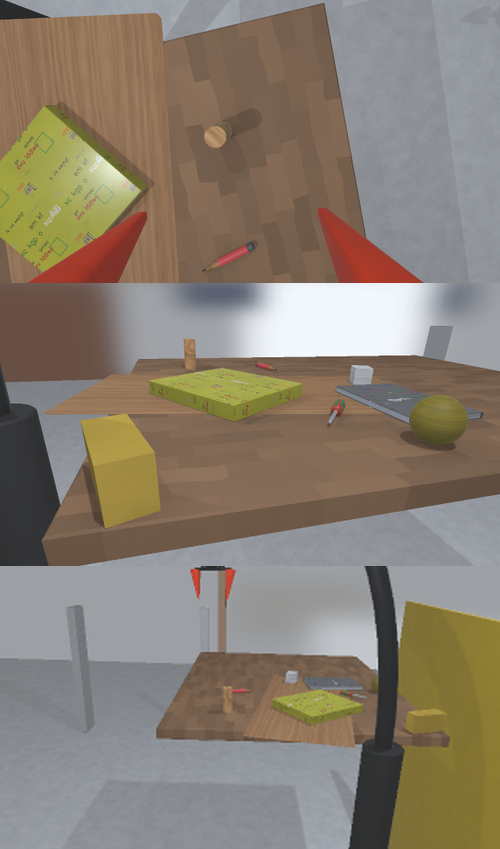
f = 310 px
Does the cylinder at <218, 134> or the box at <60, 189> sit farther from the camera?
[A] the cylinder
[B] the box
[B]
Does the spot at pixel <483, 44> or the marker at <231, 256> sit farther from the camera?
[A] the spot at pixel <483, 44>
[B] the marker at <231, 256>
[A]
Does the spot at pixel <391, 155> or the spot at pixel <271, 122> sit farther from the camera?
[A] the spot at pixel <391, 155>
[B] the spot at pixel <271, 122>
[A]
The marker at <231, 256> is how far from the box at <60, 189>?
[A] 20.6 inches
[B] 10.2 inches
[B]
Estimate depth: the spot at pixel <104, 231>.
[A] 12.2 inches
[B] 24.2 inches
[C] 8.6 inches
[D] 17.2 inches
[D]
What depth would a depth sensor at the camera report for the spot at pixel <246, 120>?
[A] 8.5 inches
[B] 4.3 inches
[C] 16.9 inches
[C]
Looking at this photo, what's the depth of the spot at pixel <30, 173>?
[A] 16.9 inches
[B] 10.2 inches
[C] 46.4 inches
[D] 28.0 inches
[A]
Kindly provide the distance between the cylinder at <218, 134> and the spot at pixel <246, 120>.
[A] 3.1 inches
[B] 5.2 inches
[A]
